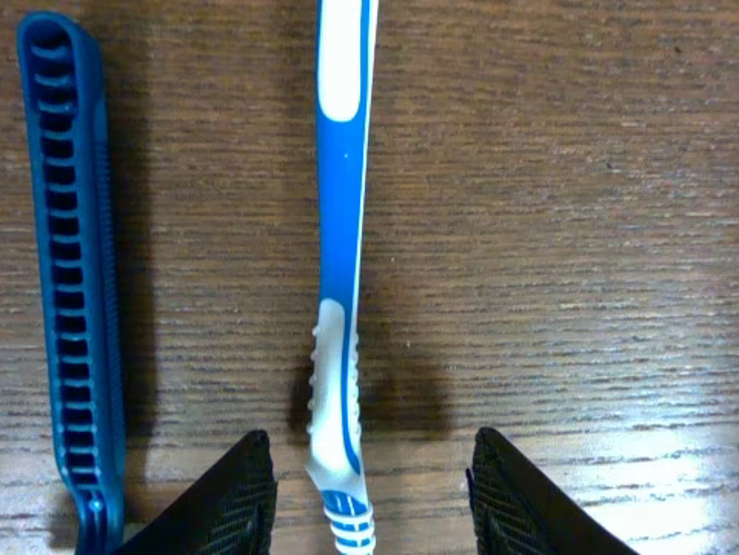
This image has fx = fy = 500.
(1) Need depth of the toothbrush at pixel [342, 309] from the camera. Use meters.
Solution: Looks like 0.09 m.
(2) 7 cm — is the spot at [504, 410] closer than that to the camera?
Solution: nope
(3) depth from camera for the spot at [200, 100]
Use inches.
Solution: Around 4 in.
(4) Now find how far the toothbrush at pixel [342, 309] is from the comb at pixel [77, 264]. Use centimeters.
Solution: Around 5 cm, point to point.
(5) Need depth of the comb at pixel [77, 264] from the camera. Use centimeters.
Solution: Roughly 9 cm from the viewpoint.
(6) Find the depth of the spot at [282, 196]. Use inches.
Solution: 4 in.
